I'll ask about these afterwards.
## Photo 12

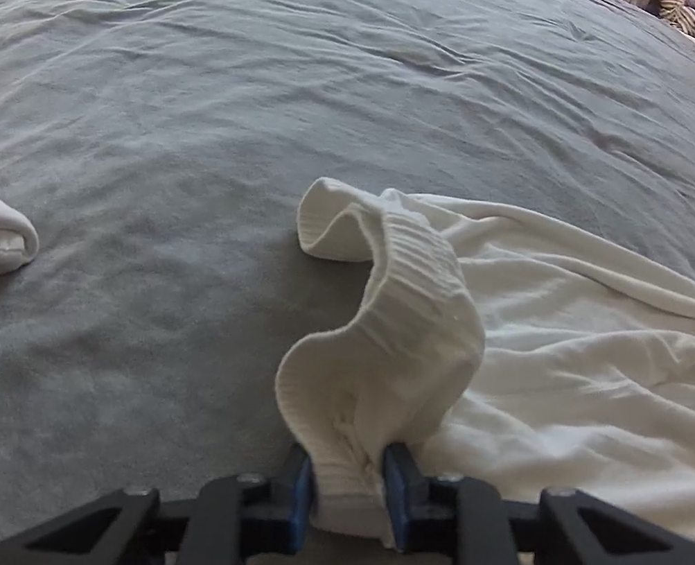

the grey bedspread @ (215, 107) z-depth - 0.301 meters.
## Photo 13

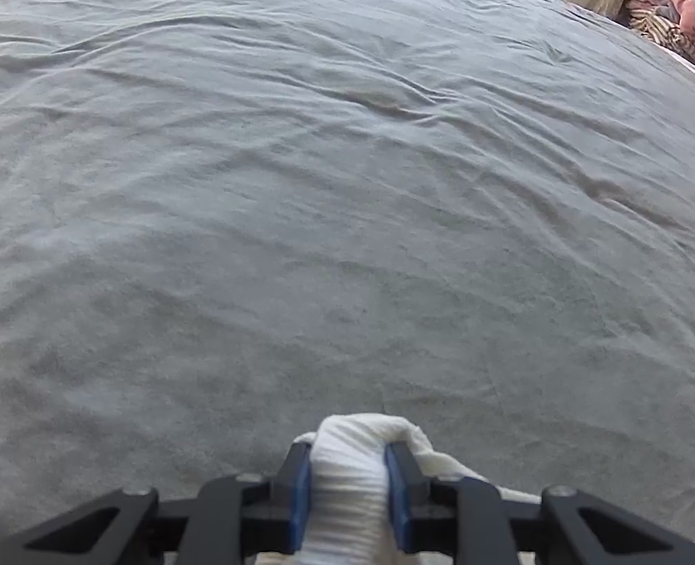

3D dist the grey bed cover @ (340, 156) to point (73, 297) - 0.177 meters.
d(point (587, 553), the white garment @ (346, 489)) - 0.069 meters.
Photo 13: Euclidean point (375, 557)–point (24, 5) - 0.632 meters.
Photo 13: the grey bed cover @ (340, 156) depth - 0.306 meters.
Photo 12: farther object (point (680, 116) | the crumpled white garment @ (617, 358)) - Point (680, 116).
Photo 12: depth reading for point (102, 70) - 0.320 meters.
